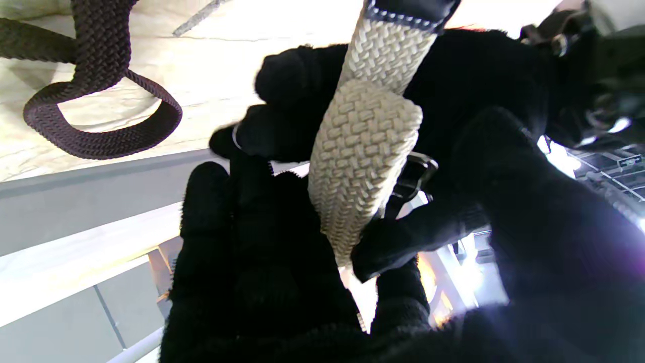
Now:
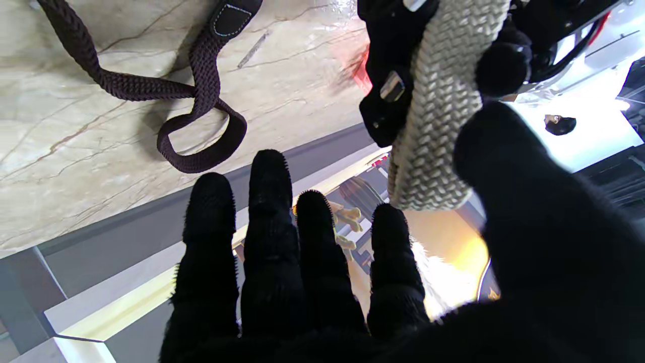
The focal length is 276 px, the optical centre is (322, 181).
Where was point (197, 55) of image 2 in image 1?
[88, 2]
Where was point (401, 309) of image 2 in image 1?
on the gripper
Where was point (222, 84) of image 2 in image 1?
[146, 53]
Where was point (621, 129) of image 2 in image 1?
hidden
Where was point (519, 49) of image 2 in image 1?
moved
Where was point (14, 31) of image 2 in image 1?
out of view
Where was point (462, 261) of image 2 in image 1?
hidden
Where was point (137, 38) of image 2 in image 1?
out of view
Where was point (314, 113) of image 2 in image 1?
hidden
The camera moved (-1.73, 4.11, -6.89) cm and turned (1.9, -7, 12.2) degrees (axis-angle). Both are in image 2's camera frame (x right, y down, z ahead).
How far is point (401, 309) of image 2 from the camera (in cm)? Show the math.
In image 1: it moves with the camera, so can't triangulate
Estimated depth ~ 11.0 cm
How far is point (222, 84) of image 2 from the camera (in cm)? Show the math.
In image 1: (146, 53)
Lens distortion: small
Without the rotation = (146, 53) rotated by (-1.9, 7, -12.2) degrees = (172, 106)
Disparity in x = 172 - 222 = -50 px
Pixels from centre = 172 - 322 = -150 px
Depth = (focal length * move right - pixels from centre * move ahead) / disparity = (276 * (-1.73) - (-150) * (-6.89)) / (-50) = (-477.48 - 1033.5) / (-50) = -1510.98 / (-50) = 30.2 cm
